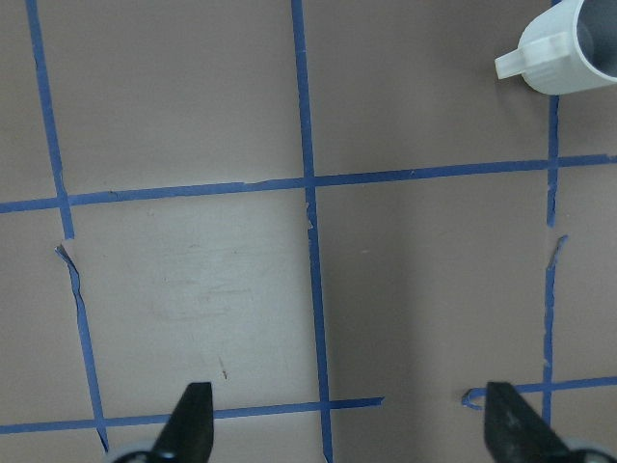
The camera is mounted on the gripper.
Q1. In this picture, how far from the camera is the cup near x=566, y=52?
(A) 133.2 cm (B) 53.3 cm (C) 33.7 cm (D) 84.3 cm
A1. (C) 33.7 cm

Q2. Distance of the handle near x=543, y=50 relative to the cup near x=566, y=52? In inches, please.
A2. 0.6 in

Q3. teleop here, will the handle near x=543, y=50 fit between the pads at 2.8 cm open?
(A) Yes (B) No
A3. (A) Yes

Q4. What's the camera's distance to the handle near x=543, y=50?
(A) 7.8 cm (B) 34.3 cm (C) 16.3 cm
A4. (B) 34.3 cm

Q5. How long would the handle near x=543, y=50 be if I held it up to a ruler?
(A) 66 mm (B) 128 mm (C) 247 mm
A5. (A) 66 mm

